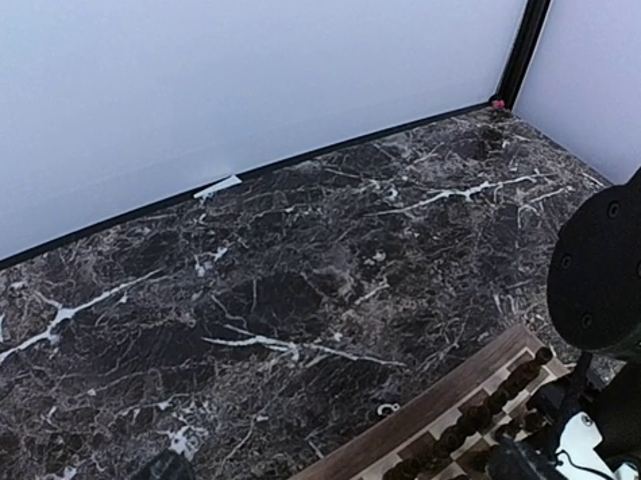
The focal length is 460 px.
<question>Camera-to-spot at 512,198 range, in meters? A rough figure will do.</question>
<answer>0.57 m.</answer>
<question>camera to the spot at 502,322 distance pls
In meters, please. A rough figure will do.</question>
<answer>It's about 0.42 m away.</answer>
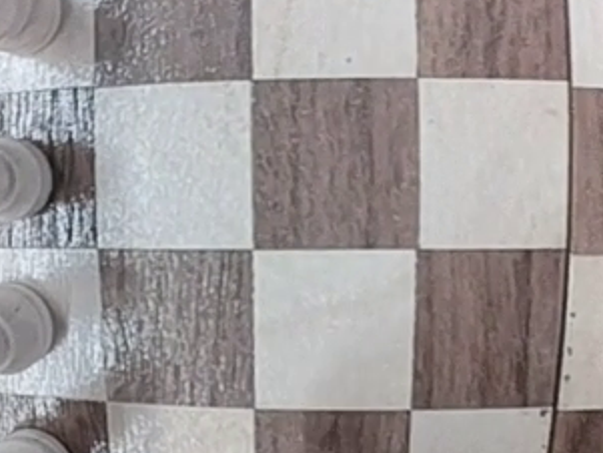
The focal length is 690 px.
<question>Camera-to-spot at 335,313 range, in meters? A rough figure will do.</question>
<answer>0.12 m.</answer>
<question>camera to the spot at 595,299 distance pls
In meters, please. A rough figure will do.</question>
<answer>It's about 0.12 m away.</answer>
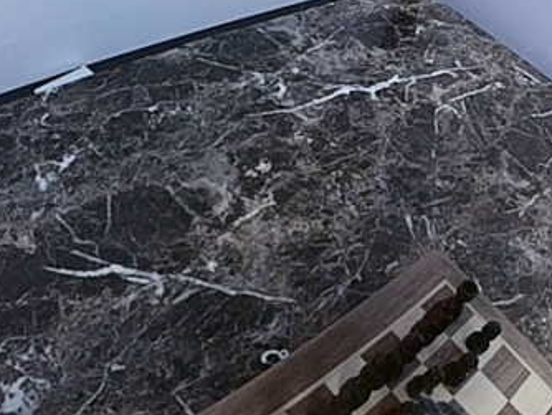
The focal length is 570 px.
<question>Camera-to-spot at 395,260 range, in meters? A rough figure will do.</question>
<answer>0.43 m.</answer>
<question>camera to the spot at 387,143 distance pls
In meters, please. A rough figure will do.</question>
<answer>It's about 0.52 m away.</answer>
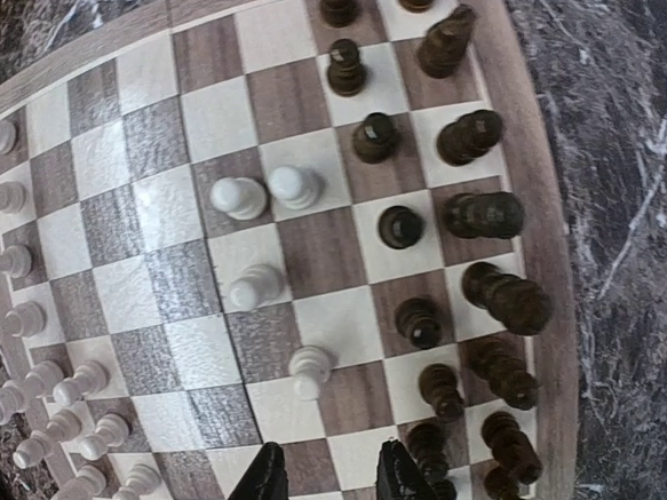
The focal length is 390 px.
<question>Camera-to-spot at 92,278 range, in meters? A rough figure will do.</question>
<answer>0.15 m.</answer>
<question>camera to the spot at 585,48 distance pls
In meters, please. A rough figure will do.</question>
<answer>It's about 0.16 m away.</answer>
